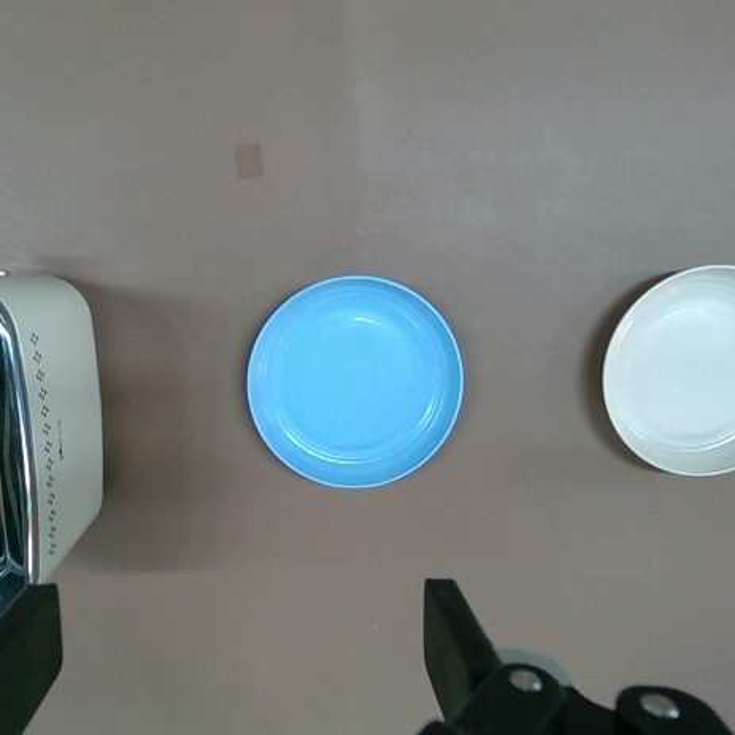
Could you tell me whether the blue plate would fit into a gap 17 inches wide? (Y/N)
Answer:
Y
